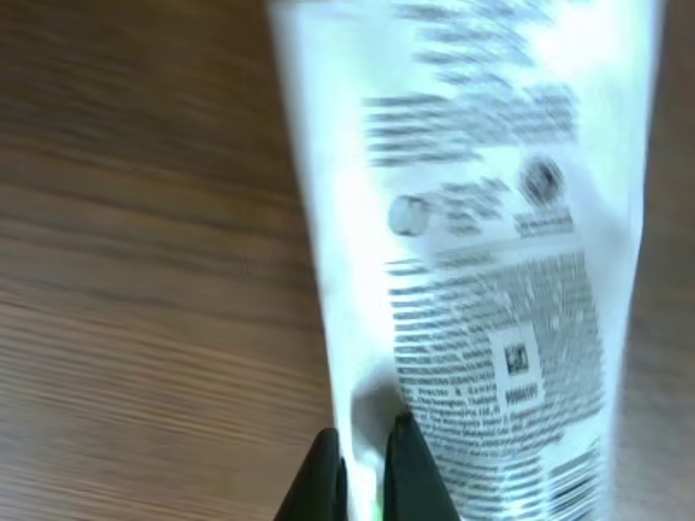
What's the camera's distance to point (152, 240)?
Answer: Approx. 12.3 cm.
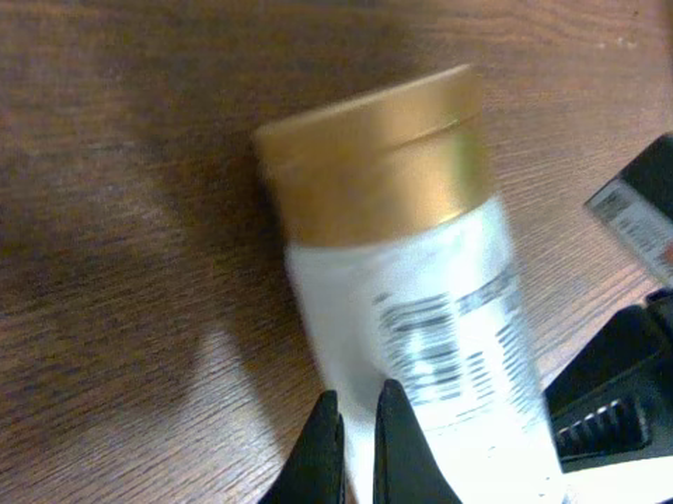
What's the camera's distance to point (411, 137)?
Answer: Approx. 8.6 cm.
